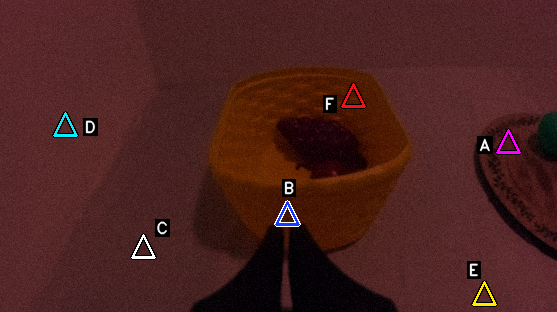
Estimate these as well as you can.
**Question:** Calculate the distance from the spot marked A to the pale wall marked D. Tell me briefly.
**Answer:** Estimated: 68.7 centimetres.

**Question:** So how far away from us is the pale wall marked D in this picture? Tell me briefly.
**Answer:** Around 42.1 centimetres.

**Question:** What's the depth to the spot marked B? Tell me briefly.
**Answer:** Roughly 28.2 centimetres.

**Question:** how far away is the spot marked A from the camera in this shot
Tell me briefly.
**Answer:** I'd estimate 39.9 centimetres.

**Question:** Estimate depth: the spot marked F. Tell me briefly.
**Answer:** 42.3 centimetres.

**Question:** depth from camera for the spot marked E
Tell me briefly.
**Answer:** 24.7 centimetres.

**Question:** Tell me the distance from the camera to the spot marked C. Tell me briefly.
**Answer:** 37.4 centimetres.

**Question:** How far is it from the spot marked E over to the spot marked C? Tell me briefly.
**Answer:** Around 39.7 centimetres.

